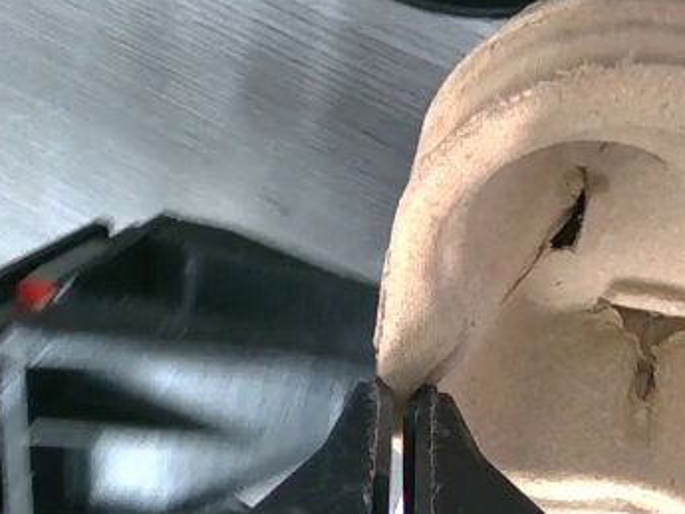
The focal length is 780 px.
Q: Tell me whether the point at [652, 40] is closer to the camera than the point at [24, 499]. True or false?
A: True
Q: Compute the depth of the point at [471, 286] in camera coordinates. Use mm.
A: 132 millimeters
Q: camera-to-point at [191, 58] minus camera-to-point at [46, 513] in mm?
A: 68 millimeters
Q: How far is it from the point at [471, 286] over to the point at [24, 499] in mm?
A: 114 millimeters
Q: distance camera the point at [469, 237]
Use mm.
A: 123 millimeters
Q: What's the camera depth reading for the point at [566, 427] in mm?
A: 155 millimeters
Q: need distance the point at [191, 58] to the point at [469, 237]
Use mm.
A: 155 millimeters
